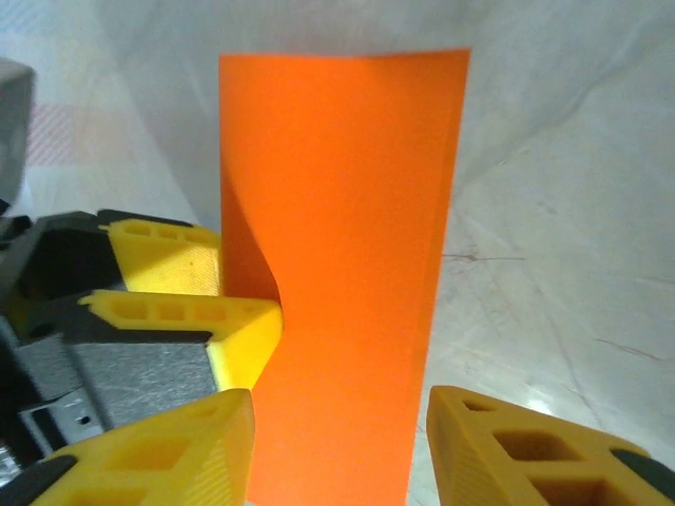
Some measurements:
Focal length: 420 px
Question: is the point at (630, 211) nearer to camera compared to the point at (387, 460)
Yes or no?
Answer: yes

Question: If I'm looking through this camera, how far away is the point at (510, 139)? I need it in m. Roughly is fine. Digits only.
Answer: 0.10

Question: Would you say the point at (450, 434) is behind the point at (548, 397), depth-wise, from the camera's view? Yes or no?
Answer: no

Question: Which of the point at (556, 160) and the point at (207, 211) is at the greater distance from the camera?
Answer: point at (207, 211)

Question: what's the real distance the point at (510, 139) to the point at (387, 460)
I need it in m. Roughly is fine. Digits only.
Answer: 0.11

